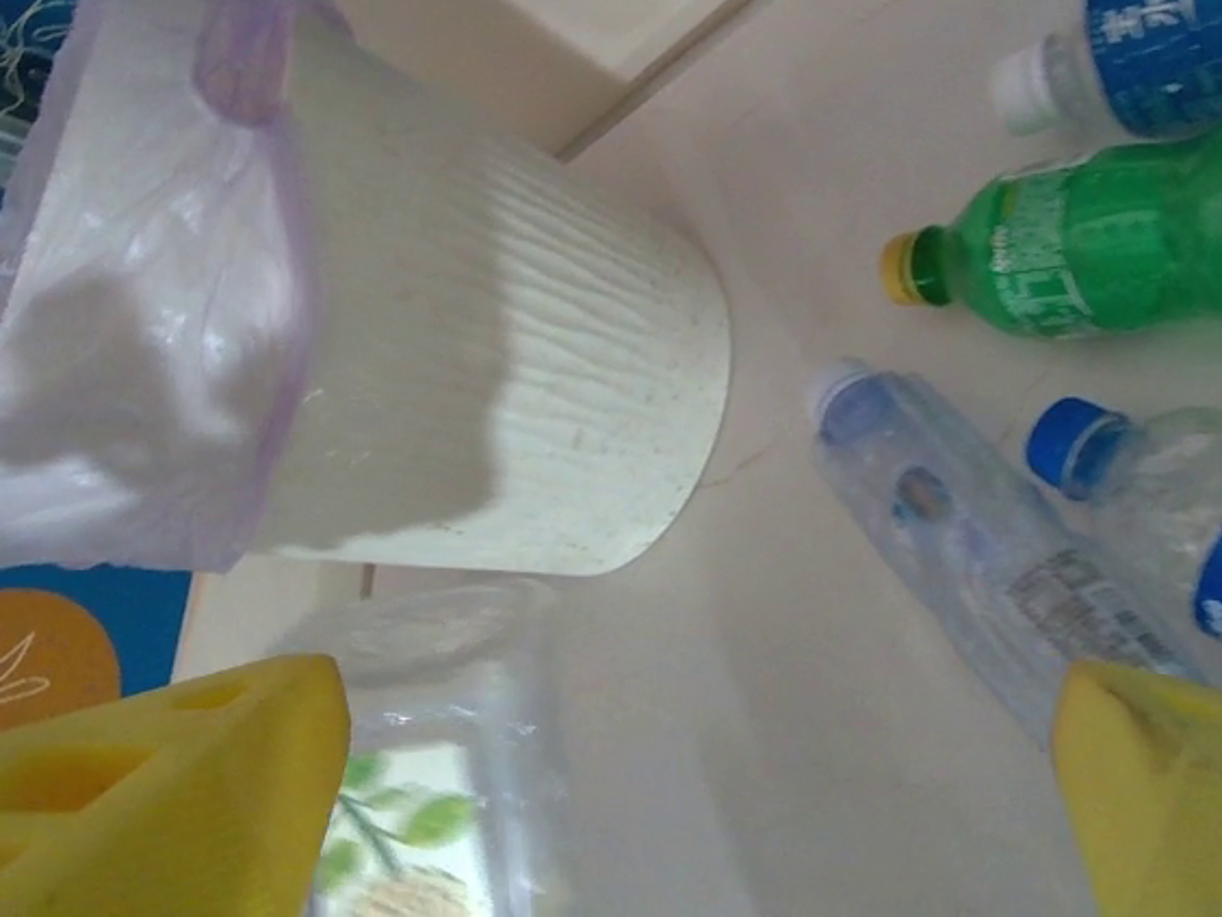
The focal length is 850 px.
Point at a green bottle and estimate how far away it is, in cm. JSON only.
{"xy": [1149, 256], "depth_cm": 24.6}
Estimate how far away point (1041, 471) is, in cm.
27.5
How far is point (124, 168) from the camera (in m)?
0.26
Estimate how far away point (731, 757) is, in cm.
38.8
